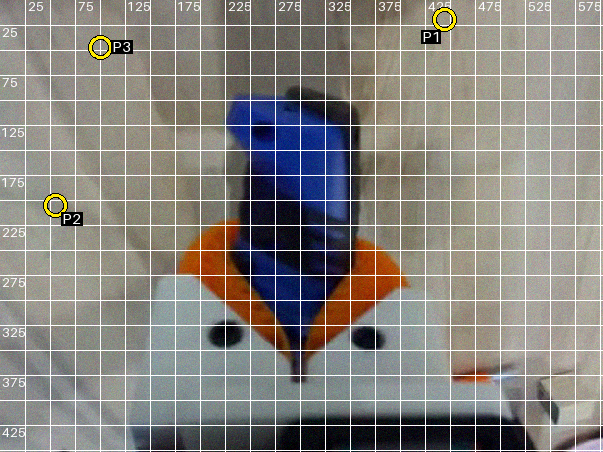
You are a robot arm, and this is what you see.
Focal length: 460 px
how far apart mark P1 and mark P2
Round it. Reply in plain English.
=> 22 cm or so.
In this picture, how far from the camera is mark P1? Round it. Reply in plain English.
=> The depth is 23 cm.
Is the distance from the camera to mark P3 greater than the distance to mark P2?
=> no
